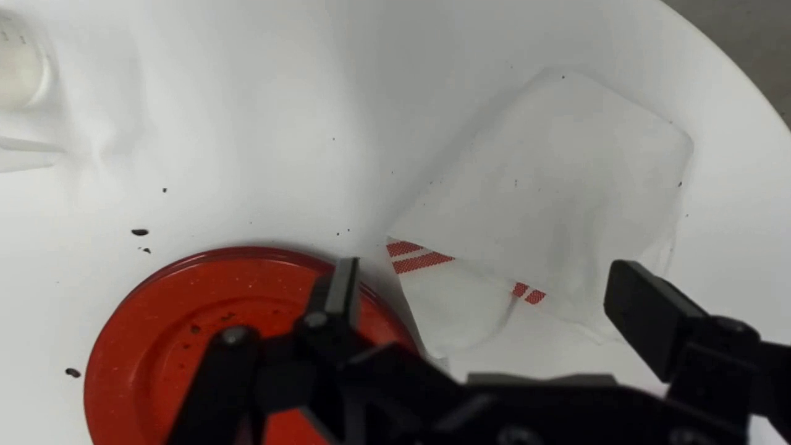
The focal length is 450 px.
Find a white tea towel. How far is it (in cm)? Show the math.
Position in the image: (553, 201)
Opposite edges: (469, 147), (671, 245)
Span in pixels = sqrt((671 - 469)^2 + (245 - 147)^2) = 225 px
Actual span ≈ 17.8 cm
Depth = focal length * actual span / span in pixels = 450 * 17.8 / 225 = 35.6 cm
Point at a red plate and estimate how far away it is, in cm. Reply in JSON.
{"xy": [226, 288], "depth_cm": 32.8}
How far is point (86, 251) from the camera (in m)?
0.342
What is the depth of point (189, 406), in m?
0.088
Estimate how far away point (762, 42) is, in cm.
99.6
